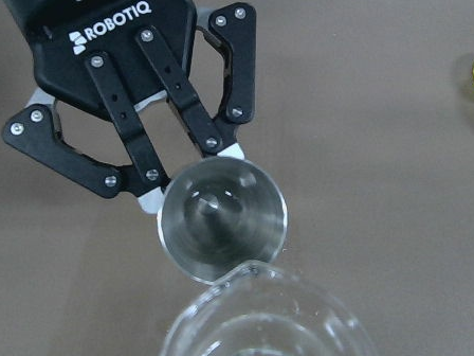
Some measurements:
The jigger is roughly 48mm across.
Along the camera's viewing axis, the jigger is 207mm out.
